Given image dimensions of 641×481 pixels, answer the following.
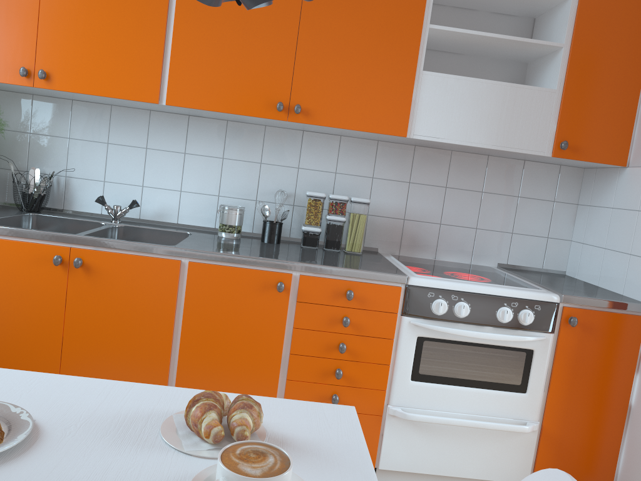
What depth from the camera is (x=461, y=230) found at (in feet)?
9.22

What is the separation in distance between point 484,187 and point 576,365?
0.97 meters

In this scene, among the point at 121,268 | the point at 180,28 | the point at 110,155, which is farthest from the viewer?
the point at 110,155

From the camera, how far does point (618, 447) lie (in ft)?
7.38

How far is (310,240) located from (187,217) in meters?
0.64

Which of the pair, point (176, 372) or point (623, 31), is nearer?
point (176, 372)

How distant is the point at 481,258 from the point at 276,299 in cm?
124

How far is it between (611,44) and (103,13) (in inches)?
84.8

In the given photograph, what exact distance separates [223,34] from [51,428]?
1866mm

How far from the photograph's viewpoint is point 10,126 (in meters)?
2.67

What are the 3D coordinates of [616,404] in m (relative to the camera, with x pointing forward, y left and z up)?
(2.23, -1.26, -0.68)

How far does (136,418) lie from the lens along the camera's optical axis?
90 cm

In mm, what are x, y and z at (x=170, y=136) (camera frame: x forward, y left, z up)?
(2705, 650, 475)

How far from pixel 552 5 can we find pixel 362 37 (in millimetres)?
919

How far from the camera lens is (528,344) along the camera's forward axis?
2188mm

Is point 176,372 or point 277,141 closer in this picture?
point 176,372

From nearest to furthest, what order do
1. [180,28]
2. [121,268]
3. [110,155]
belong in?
[121,268]
[180,28]
[110,155]

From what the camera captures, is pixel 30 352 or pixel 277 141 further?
pixel 277 141

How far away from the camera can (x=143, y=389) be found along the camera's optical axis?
1.01 metres

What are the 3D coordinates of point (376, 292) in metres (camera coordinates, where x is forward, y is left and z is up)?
(2.14, -0.28, -0.22)

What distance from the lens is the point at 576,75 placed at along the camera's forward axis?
2.39 meters

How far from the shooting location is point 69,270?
2.09m

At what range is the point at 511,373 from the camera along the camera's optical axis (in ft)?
7.23
